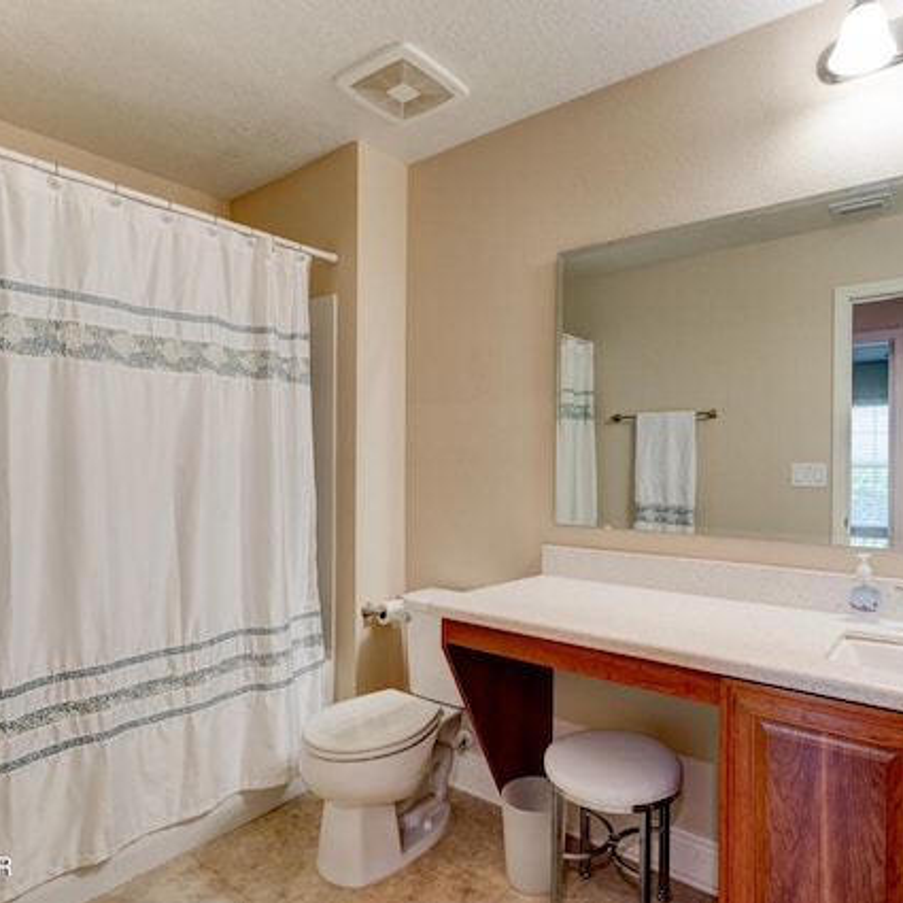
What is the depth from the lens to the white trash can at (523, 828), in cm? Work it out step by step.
Opposite edges: (525, 776), (532, 895)
True size across the line of sight ≈ 33.7 cm
Size in the image = √((532 − 525)² + (895 − 776)²) = 119 px
Focal length ≈ 620 px
Distance = focal length × true size / size in the image = 620 × 33.7 / 119 = 175.6 cm
